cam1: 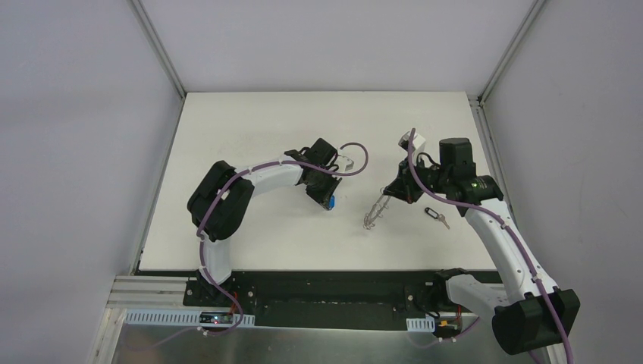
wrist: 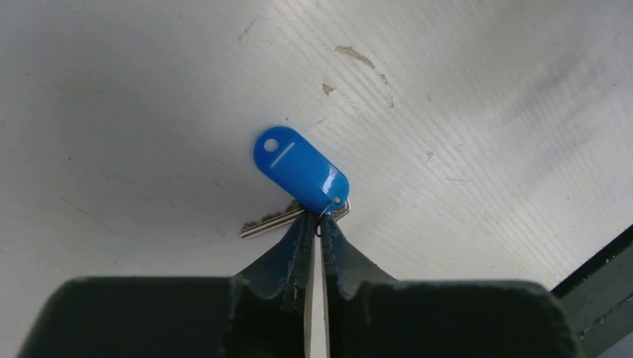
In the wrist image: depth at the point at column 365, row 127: 13.8 cm
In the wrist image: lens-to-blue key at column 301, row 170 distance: 13.6 cm
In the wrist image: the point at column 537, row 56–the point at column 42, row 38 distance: 18.6 cm
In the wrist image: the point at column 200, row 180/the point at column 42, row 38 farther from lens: The point at column 200, row 180
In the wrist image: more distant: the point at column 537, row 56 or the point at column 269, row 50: The point at column 537, row 56
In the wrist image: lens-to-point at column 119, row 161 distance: 12.1 cm
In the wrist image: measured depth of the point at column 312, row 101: 12.7 cm
